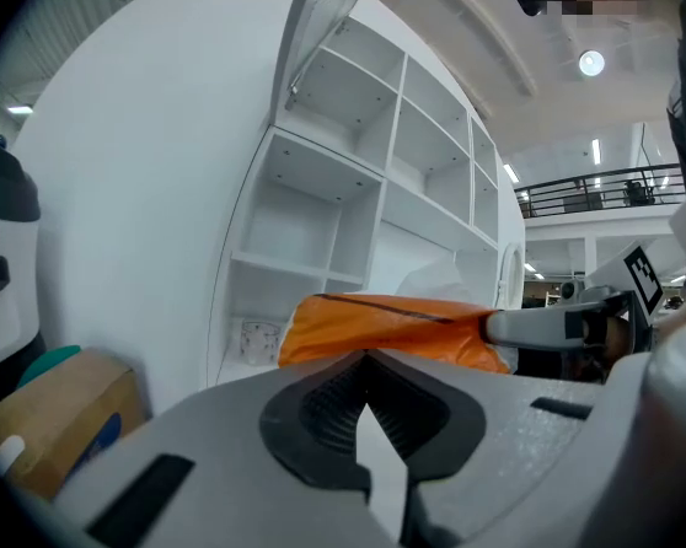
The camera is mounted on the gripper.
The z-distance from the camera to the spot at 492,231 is 70.4 centimetres.
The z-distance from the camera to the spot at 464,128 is 58.9 centimetres.
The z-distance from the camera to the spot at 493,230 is 69.9 centimetres.
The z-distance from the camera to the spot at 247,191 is 28.4 centimetres.
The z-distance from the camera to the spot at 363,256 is 40.6 centimetres.
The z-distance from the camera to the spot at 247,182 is 27.9 centimetres.
